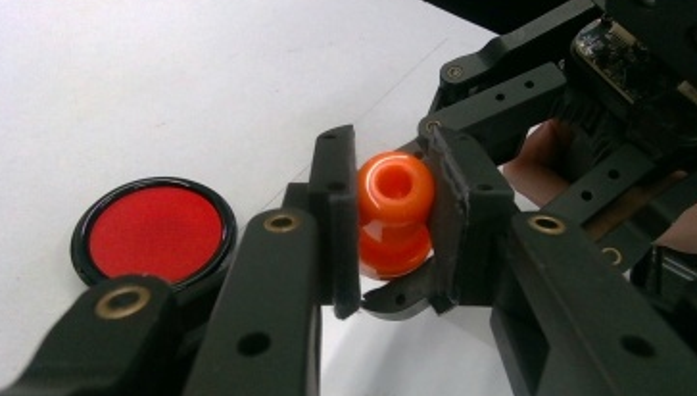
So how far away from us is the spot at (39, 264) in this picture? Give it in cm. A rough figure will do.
18 cm.
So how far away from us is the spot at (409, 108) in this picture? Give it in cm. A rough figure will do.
32 cm.
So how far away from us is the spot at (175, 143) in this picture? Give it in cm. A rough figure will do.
25 cm.
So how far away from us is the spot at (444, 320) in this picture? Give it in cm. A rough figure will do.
20 cm.
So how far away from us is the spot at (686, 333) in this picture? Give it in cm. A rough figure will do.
6 cm.
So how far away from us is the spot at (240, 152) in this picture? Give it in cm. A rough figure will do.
25 cm.
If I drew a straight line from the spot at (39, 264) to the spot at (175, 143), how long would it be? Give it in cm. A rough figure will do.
9 cm.
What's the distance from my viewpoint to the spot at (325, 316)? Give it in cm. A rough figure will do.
19 cm.
